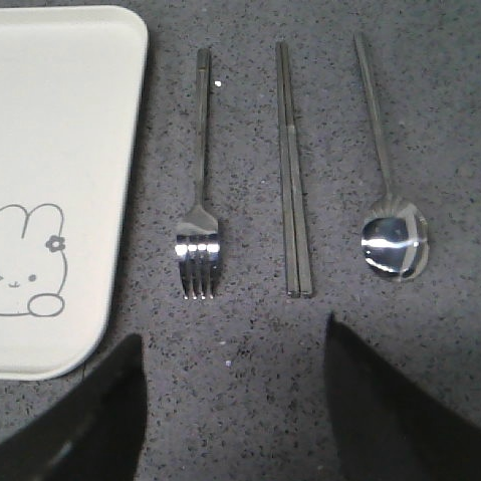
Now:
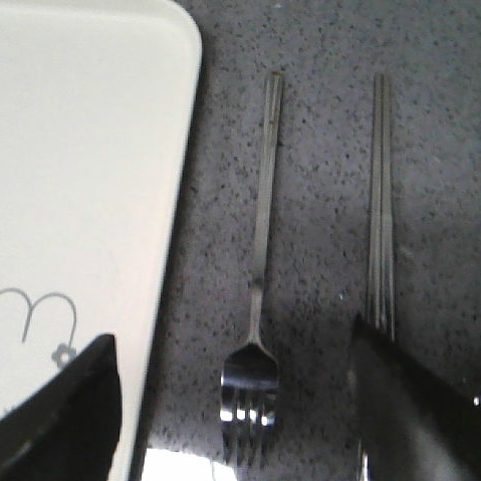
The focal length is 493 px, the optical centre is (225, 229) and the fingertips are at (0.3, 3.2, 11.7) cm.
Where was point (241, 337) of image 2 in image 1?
[190, 212]
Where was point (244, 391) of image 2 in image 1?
[194, 237]
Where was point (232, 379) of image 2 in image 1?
[184, 231]
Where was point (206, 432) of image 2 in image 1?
[169, 280]
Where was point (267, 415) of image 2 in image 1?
[213, 252]
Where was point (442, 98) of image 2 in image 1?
[324, 53]
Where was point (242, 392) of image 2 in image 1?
[192, 238]
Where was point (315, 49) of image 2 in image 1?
[232, 33]
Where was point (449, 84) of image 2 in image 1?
[329, 45]
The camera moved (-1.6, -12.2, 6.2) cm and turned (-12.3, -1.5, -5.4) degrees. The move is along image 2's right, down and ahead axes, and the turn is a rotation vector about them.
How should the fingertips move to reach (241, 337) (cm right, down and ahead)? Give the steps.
Same point in image 1: (190, 212)
Lens distortion: small
Corrected for the turn = (190, 212) rotated by (12.3, 1.5, 5.4) degrees = (209, 101)
Disparity in y = 101 − 337 = -236 px
Pixels from centre = 101 − 229 = -128 px
Depth = (focal length × move down − pixels from centre × move ahead) ÷ disparity = (493 × (-12.2) − (-128) × 6.2) ÷ (-236) = (-6014.6 − (-793.6)) ÷ (-236) = -5221 ÷ (-236) = 22.1 cm
Right of the camera = (x − centre x) × depth ÷ focal length = (241 − 225) × 22.1 ÷ 493 = 0.7 cm
Down from the camera = (y − centre y) × depth ÷ focal length = (337 − 229) × 22.1 ÷ 493 = 4.8 cm
Offset = (right, down, depth) − fingertips = (0.7, 4.8, 22.1) − (0.3, 3.2, 11.7) = (0.4, 1.6, 10.4) cm
Is that point where the fingertips would close? no
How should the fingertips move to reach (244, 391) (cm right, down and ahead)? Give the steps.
Same point in image 1: (194, 237)
Lens distortion: small
Corrected for the turn = (194, 237) rotated by (12.3, 1.5, 5.4) degrees = (211, 128)
Disparity in y = 128 − 391 = -263 px
Pixels from centre = 128 − 229 = -101 px
Depth = (focal length × move down − pixels from centre × move ahead) ÷ disparity = (493 × (-12.2) − (-101) × 6.2) ÷ (-263) = (-6014.6 − (-626.2)) ÷ (-263) = -5388.4 ÷ (-263) = 20.5 cm
Right of the camera = (x − centre x) × depth ÷ focal length = (244 − 225) × 20.5 ÷ 493 = 0.8 cm
Down from the camera = (y − centre y) × depth ÷ focal length = (391 − 229) × 20.5 ÷ 493 = 6.7 cm
Offset = (right, down, depth) − fingertips = (0.8, 6.7, 20.5) − (0.3, 3.2, 11.7) = (0.5, 3.5, 8.8) cm
Is that point where the fingertips would close? no
